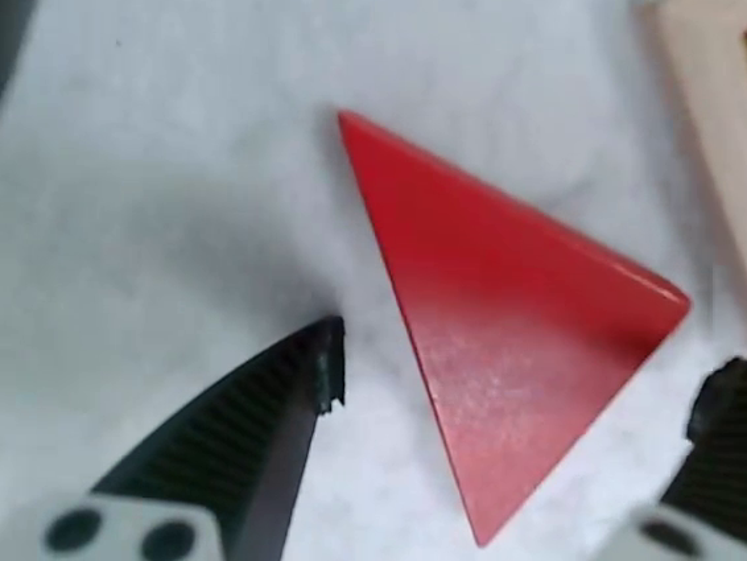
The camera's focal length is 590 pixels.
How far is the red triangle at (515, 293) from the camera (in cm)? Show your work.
Physical size ≈ 4.4 cm
Endpoints: (406, 330), (626, 257)
Size in pixels = √((626 − 406)² + (330 − 257)²) = 232 px
Distance = focal length × physical size ÷ size in pixels = 590 × 4.4 ÷ 232 = 11.2 cm
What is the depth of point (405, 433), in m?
0.135
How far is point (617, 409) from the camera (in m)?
0.131
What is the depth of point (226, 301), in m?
0.121
